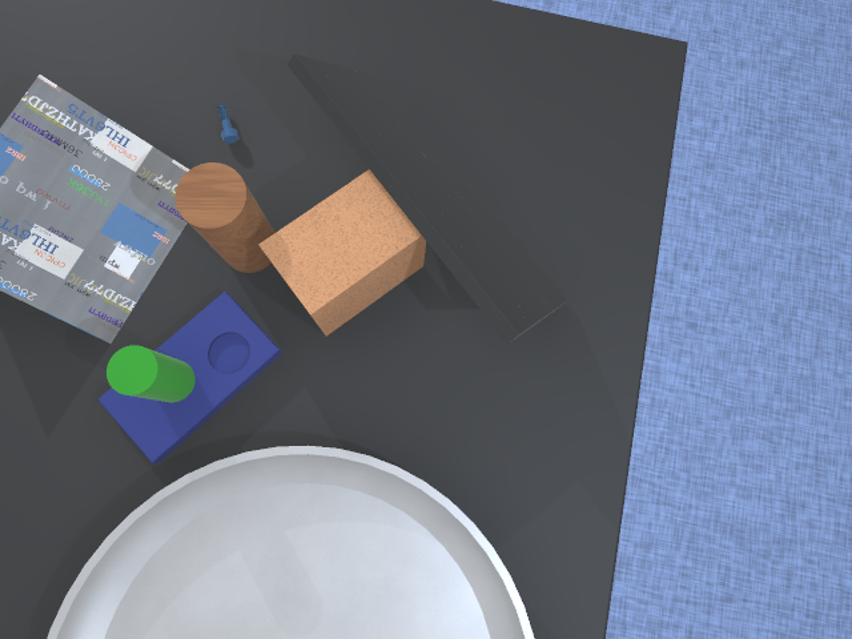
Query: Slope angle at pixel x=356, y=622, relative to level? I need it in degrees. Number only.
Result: 0
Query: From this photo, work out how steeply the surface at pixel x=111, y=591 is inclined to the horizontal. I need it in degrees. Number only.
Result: 31
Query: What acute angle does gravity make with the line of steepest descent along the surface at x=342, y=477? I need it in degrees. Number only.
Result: 59
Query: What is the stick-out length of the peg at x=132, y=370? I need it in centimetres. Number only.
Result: 5
